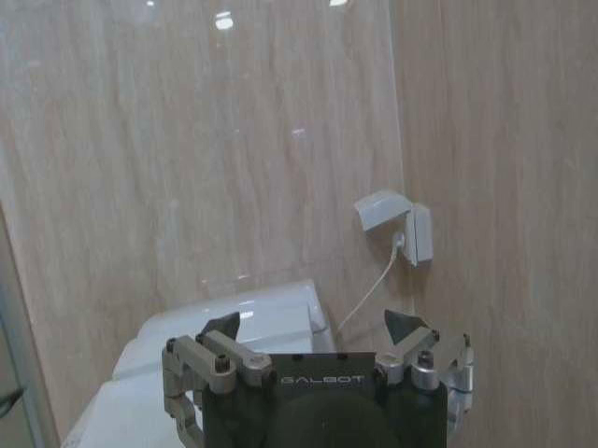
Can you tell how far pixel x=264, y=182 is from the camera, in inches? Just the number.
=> 30
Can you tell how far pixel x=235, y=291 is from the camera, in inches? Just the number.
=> 31
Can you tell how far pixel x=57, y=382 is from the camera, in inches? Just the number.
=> 32
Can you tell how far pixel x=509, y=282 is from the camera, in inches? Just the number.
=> 17
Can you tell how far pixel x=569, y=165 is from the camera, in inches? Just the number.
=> 13
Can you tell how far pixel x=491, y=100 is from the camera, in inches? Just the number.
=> 17
